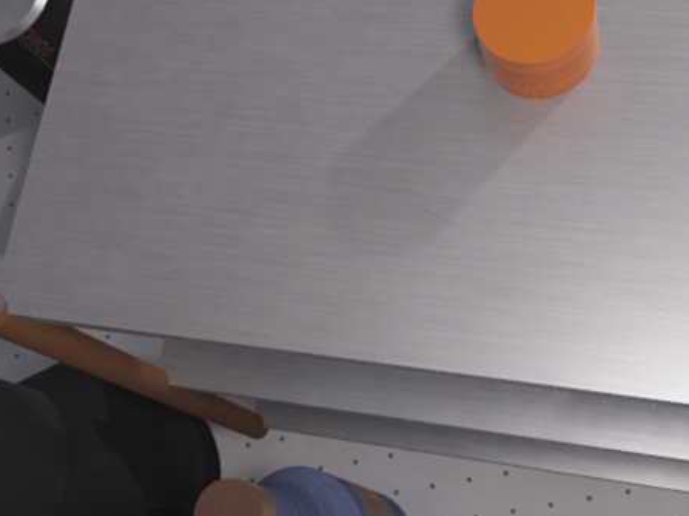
Of the pair the cylinder near 537,26 and the can near 13,14, the one farther out is the can.
Seen from the camera, the spot at 97,50 lies at a depth of 433 millimeters.
The distance between the lens and the spot at 575,278 is 356 millimeters.
A straight line from the cylinder near 537,26 to the can near 13,14 would be 449 millimeters long.
As for the spot at 423,177 and the spot at 33,361, the farther away is the spot at 33,361.
